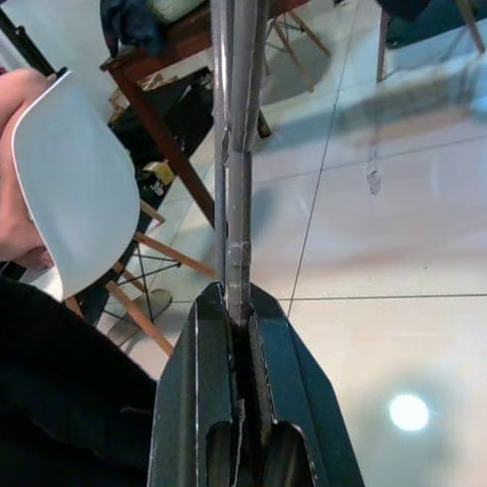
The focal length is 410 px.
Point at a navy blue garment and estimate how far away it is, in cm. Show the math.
Pixel: (129, 22)
Edge pixels: (102, 29), (156, 25)
Apparent size = √((156 − 102)² + (29 − 25)²) = 54 px
Real size ≈ 13.2 cm
Distance from the camera = focal length × real size / apparent size = 410 × 13.2 / 54 = 100.2 cm
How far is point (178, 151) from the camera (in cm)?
124.0
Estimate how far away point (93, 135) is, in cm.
82.8
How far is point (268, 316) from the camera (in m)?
0.084
